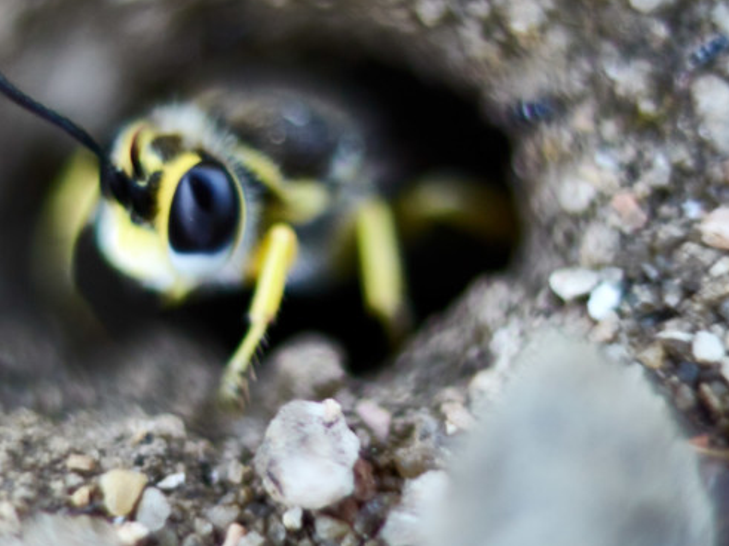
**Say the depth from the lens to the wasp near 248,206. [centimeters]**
Approx. 4.6 centimeters

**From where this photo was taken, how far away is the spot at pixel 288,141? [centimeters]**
Approx. 4.7 centimeters

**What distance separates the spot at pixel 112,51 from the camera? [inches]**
Approx. 1.8 inches

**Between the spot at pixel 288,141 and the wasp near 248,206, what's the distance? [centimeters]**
Approx. 0.2 centimeters

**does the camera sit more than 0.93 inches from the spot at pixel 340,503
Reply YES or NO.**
YES

